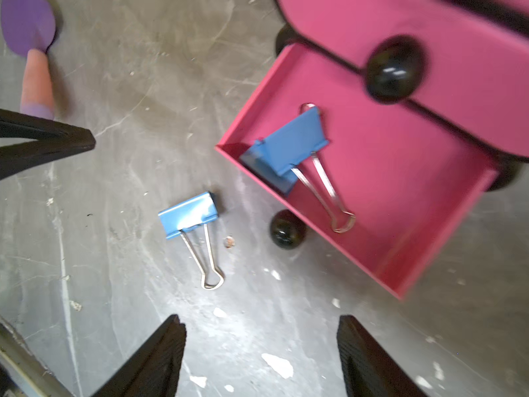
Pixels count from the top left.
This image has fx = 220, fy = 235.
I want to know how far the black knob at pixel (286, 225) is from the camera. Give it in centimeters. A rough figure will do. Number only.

17

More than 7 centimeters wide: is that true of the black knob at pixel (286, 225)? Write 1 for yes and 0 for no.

0

